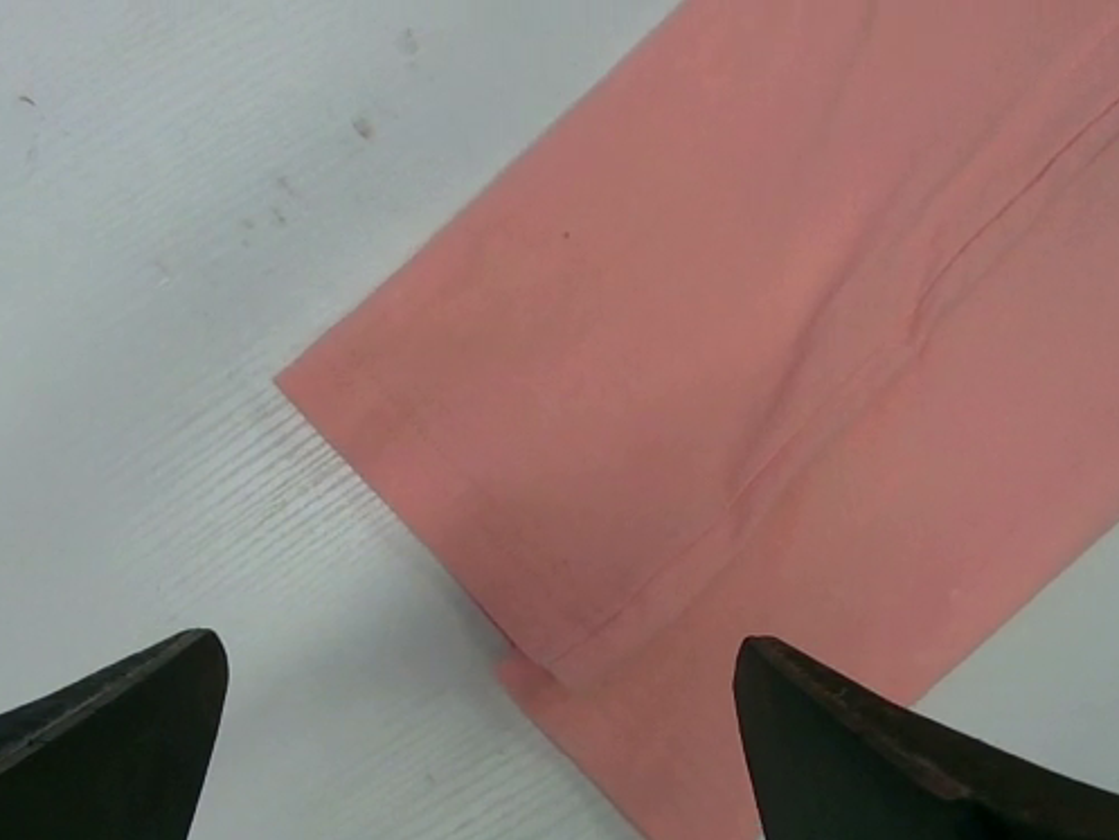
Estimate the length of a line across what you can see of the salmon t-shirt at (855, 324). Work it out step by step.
Physical size: about 21.3 cm
Edges: (625, 62), (1066, 564)
Apparent size = sqrt((1066 - 625)^2 + (564 - 62)^2) = 668 px
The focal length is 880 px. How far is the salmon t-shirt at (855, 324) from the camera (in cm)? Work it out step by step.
Distance = focal length * physical size / apparent size = 880 * 21.3 / 668 = 28.1 cm
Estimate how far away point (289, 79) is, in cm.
26.6
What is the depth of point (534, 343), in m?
0.274
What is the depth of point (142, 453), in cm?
27.3
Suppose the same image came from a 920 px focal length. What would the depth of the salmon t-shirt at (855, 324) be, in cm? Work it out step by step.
Distance = focal length * physical size / apparent size = 920 * 21.3 / 668 = 29.3 cm
